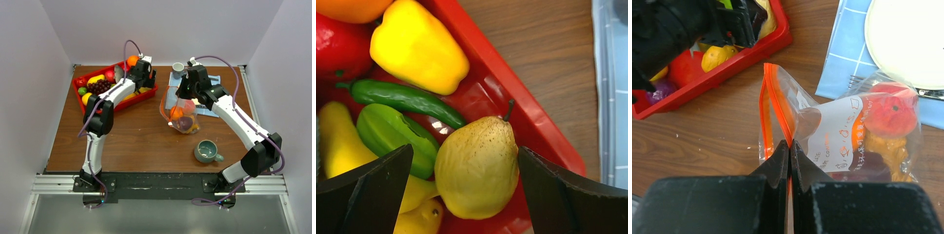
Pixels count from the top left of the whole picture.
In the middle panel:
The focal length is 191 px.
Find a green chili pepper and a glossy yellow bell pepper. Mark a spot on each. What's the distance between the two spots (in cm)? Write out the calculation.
Green chili pepper: at (404, 97), depth ≈ 19.2 cm
Glossy yellow bell pepper: at (419, 46), depth ≈ 15.3 cm
Offset in the image plane ≈ 4.5 cm
Depth offset = 19.2 - 15.3 = 3.9 cm
Total distance = √(offset in the image plane² + depth offset²) = √(4.5² + 3.9²) = 6.0 cm
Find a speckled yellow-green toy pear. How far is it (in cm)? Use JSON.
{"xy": [477, 170], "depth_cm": 13.0}
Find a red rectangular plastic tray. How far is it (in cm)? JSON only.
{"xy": [511, 97], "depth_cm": 14.4}
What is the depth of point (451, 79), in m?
0.169
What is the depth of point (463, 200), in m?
0.133
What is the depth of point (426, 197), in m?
0.174
